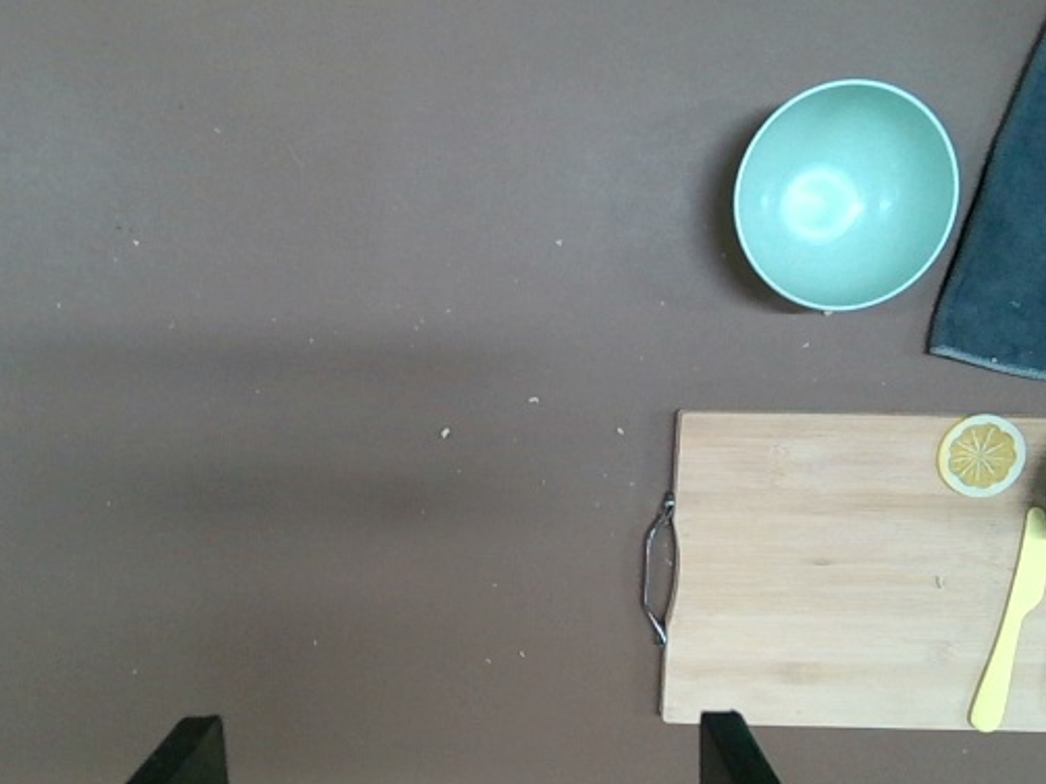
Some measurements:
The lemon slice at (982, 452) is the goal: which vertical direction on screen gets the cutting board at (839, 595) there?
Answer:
up
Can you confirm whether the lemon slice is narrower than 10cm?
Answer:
Yes
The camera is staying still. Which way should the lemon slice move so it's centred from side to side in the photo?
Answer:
left
